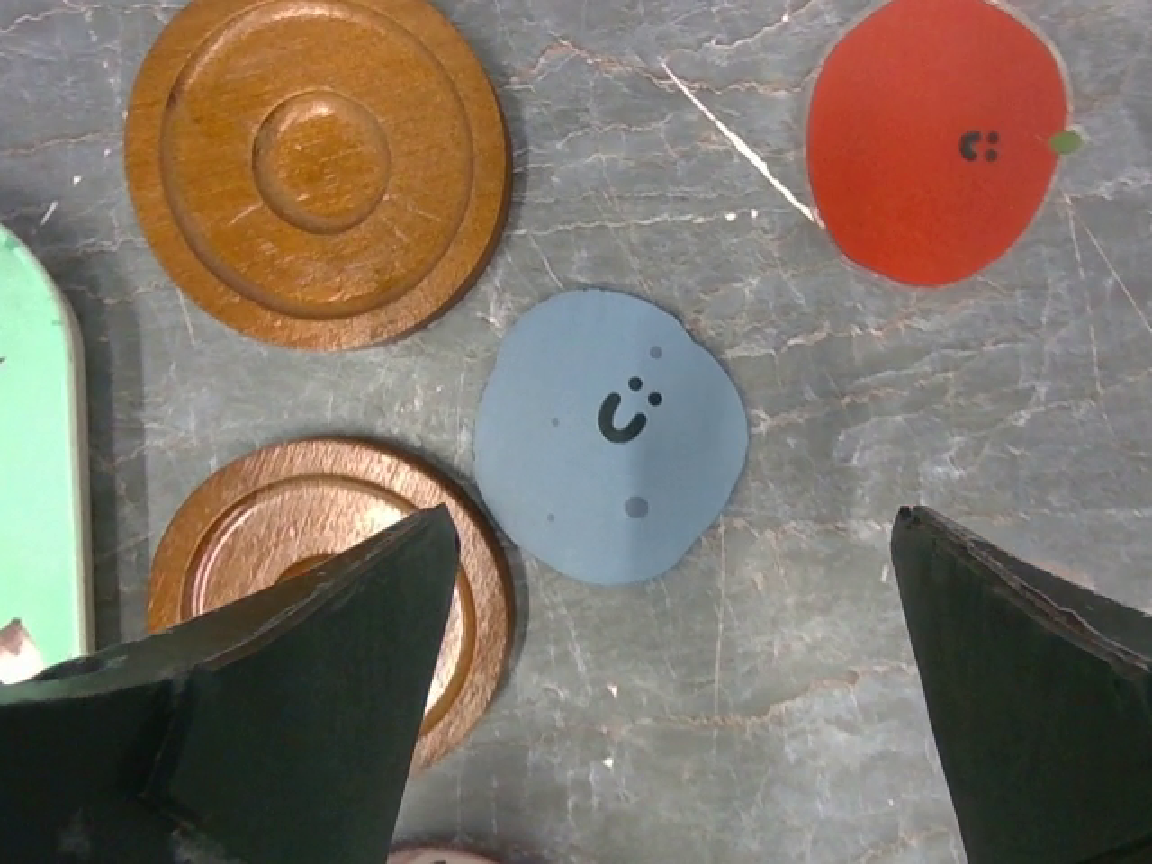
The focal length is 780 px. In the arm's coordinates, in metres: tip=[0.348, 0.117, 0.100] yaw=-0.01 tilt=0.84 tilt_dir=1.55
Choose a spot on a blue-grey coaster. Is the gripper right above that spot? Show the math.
Blue-grey coaster: at (612, 414)
Where the gripper would land: (671, 475)
Gap right in the picture ≈ -0.017 m
Gap up in the picture ≈ 0.018 m
Picture right, in the arm's axes = (cos(yaw), sin(yaw)) = (cos(-0.01), sin(-0.01)) = (1.000, -0.010)
Picture up, in the arm's axes = (-sin(yaw), cos(yaw)) = (0.010, 1.000)
Move = gap right * picture right + gap up * picture up = -0.017 * (1.000, -0.010) + 0.018 * (0.010, 1.000) = (-0.017, 0.018) m
New position = tip + move = (0.348, 0.117) + (-0.017, 0.018) = (0.331, 0.135) m
Distance to move = sqrt((-0.017)^2 + 0.018^2) = 0.025 m
Lined up (within 0.02 m)? 0.025 >= 0.02, so no
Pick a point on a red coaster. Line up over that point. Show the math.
Red coaster: at (940, 135)
Where the gripper would land: (671, 475)
Gap right in the picture ≈ 0.081 m
Gap up in the picture ≈ 0.102 m
Picture right, in the arm's axes = (cos(yaw), sin(yaw)) = (cos(-0.01), sin(-0.01)) = (1.000, -0.010)
Picture up, in the arm's axes = (-sin(yaw), cos(yaw)) = (0.010, 1.000)
Move = gap right * picture right + gap up * picture up = 0.081 * (1.000, -0.010) + 0.102 * (0.010, 1.000) = (0.082, 0.101) m
New position = tip + move = (0.348, 0.117) + (0.082, 0.101) = (0.430, 0.218) m
Distance to move = sqrt(0.082^2 + 0.101^2) = 0.130 m
Lined up before moving (within 0.02 m)? 0.130 >= 0.02, so no
